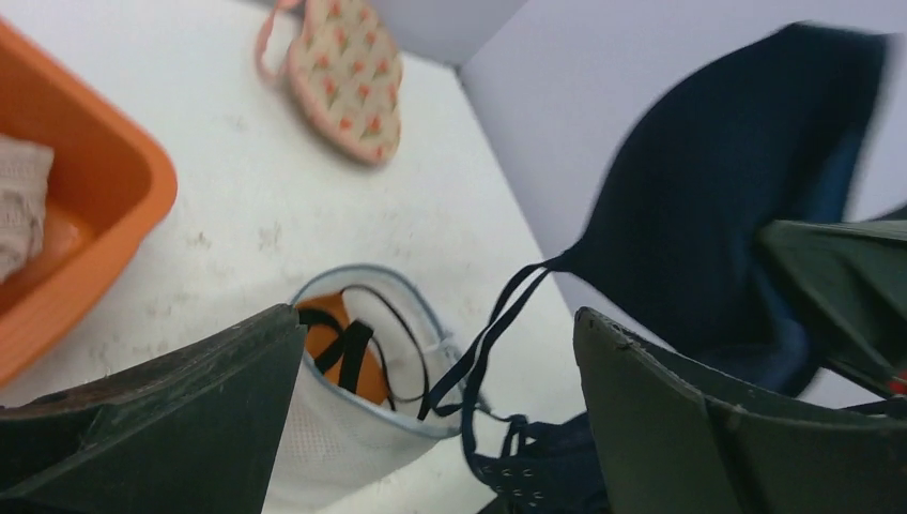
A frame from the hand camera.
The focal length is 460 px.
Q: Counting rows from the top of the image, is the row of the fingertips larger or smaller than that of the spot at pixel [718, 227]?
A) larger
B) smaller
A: A)
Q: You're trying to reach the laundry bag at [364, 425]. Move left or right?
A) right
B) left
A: B)
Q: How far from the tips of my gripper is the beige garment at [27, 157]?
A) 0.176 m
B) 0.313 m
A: B)
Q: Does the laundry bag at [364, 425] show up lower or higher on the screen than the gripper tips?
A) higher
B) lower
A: B)
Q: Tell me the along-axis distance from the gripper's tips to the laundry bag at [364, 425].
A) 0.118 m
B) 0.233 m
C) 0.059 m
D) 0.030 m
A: D)
